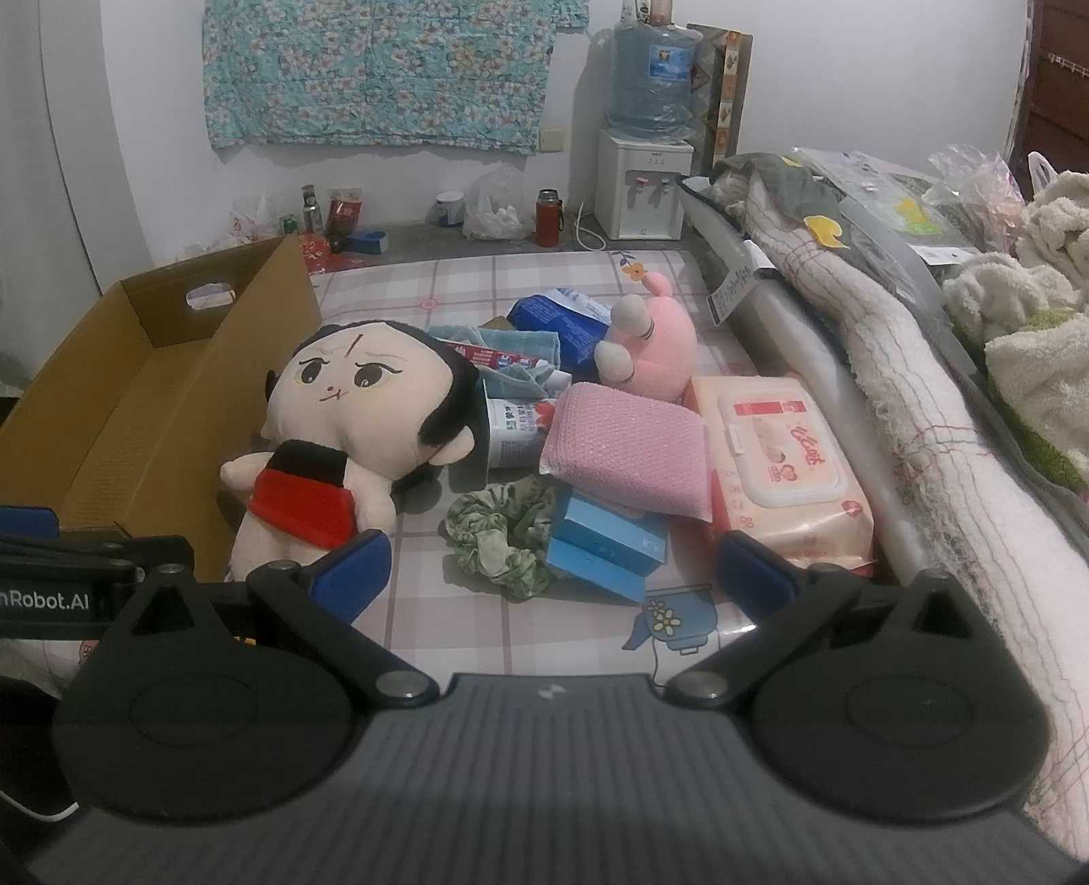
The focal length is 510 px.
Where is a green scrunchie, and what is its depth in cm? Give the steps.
Position in the image: (501, 538)
Endpoints: (498, 483), (505, 587)
Span in the image = √((505 − 498)² + (587 − 483)²) = 104 px
True span ≈ 7.0 cm
Depth = focal length × true span ÷ span in the image = 510 × 7.0 ÷ 104 = 34.3 cm
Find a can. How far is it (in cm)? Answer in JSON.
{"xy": [518, 429], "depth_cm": 36.1}
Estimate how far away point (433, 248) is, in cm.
164.6
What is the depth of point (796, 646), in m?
0.07
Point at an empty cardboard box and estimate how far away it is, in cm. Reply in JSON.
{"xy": [137, 382], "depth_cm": 49.9}
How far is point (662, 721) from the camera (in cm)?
5.2
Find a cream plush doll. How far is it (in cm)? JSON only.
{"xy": [341, 423], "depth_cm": 29.6}
